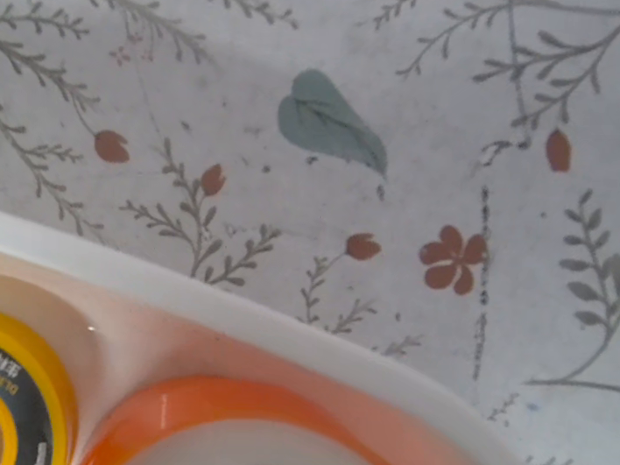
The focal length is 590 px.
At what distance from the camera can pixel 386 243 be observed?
0.557ft

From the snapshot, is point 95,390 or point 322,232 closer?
point 95,390

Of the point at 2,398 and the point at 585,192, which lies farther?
the point at 585,192

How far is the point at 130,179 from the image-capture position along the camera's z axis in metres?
0.15

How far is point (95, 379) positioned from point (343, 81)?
0.10 meters

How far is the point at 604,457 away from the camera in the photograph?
18.4cm

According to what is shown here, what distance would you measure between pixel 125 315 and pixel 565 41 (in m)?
0.13

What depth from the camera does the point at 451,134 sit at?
0.579 feet

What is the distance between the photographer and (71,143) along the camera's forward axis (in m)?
0.15

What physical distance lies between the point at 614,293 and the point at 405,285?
2.11 inches

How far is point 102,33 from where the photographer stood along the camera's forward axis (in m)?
0.15

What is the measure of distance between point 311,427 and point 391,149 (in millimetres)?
84

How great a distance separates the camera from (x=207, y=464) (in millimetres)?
102

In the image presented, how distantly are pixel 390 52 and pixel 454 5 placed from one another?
0.78 inches

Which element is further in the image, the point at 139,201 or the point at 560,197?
the point at 560,197

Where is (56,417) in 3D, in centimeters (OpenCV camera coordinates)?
(-5.8, 4.0, 12.5)

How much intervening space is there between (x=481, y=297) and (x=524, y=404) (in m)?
0.03

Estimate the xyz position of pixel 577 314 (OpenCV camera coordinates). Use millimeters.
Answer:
(65, 21, 184)

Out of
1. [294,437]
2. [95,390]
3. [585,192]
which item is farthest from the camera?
[585,192]

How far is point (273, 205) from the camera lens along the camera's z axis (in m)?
0.16

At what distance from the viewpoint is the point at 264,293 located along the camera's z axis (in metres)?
0.16

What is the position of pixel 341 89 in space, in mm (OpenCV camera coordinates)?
(6, -34, 169)

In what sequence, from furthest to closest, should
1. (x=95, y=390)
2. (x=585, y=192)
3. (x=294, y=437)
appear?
1. (x=585, y=192)
2. (x=95, y=390)
3. (x=294, y=437)
